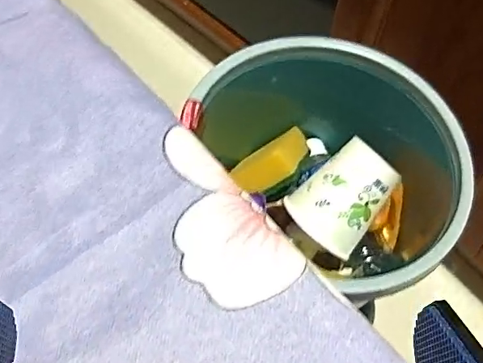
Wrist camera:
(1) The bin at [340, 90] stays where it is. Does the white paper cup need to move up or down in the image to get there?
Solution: up
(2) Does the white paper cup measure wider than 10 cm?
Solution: no
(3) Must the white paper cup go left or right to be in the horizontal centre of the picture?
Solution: left
